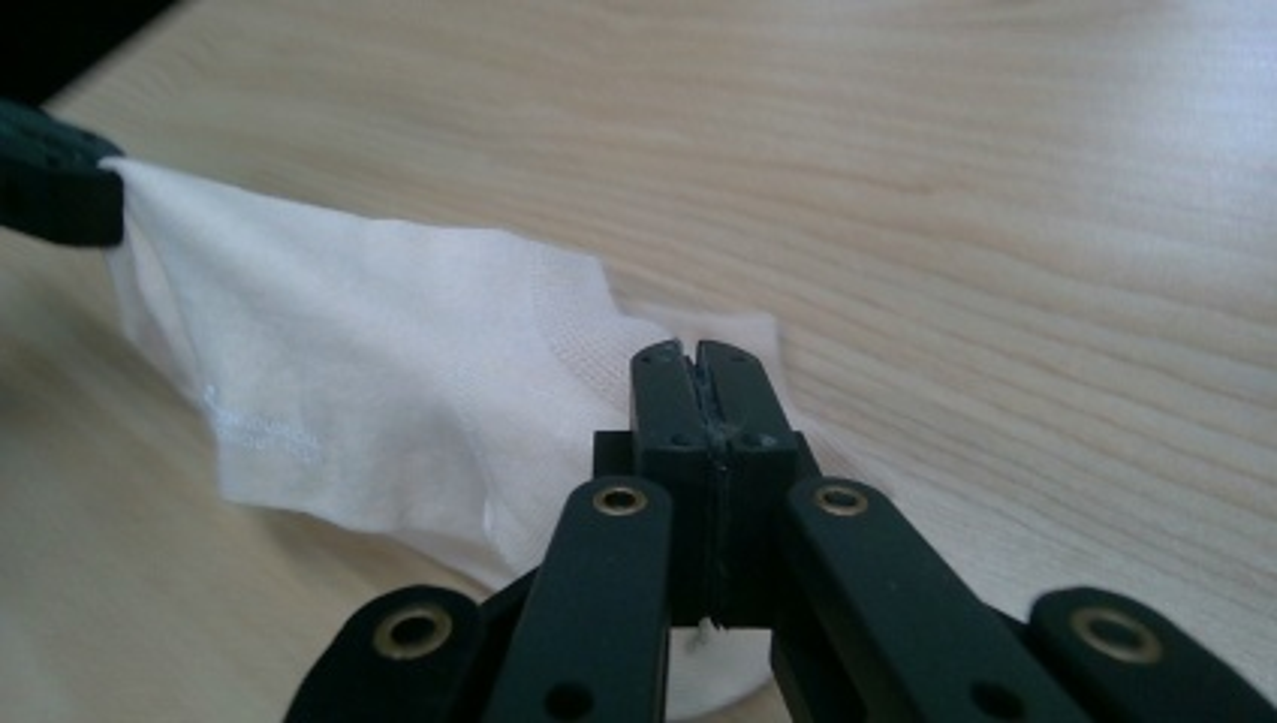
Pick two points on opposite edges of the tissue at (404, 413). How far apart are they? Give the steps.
Real size ≈ 7.3 cm
Endpoints: (370, 533), (456, 231)
Apparent size = √((456 - 370)² + (533 - 231)²) = 314 px
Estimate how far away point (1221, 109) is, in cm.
17.5
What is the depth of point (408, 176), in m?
0.255
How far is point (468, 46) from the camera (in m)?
0.296
